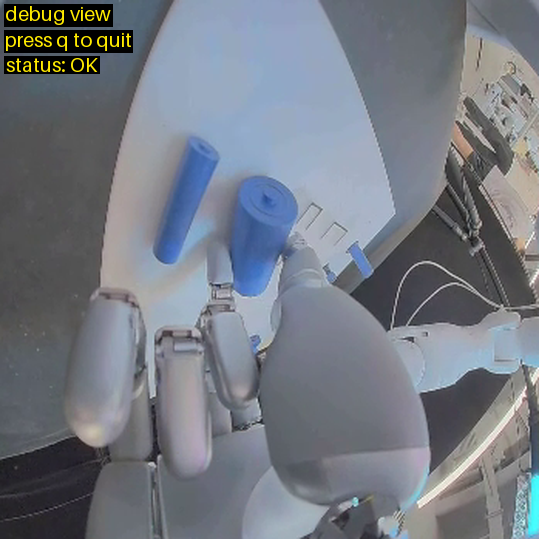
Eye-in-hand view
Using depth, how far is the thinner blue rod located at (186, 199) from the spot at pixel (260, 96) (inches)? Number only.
1.9
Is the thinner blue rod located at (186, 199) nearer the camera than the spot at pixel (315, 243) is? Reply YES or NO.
YES.
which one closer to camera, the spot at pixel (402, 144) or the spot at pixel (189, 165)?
spot at pixel (189, 165)
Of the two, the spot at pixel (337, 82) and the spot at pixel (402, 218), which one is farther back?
spot at pixel (402, 218)
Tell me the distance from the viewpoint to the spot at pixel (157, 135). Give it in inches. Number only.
2.7
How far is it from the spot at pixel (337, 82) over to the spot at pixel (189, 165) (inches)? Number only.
3.4
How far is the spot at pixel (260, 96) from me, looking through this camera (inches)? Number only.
3.2
